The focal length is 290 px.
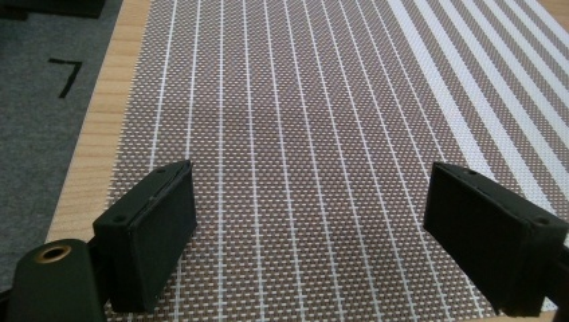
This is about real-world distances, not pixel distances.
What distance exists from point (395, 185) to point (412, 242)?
2.4cm

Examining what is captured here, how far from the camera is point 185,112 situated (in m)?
0.124

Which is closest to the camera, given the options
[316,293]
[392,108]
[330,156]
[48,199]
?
[316,293]

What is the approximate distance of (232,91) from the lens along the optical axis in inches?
5.29

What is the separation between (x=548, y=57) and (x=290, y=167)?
0.698 ft

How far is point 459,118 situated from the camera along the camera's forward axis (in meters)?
0.152

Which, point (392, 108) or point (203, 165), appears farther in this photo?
point (392, 108)

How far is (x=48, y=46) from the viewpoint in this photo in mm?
949

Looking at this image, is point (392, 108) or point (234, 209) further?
point (392, 108)

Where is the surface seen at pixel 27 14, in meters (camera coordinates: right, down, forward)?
(-0.887, -0.508, 1.000)

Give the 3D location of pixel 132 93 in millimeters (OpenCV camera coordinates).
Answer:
(-66, -29, 125)

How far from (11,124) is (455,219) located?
1.067 meters

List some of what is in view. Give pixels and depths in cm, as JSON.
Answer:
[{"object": "placemat", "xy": [302, 134], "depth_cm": 12.9}]

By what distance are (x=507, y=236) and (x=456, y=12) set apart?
0.209 meters

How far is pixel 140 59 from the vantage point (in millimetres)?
135

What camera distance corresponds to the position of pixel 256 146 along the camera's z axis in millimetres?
122

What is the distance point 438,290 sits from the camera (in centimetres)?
10.3

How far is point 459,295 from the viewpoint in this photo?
103 millimetres
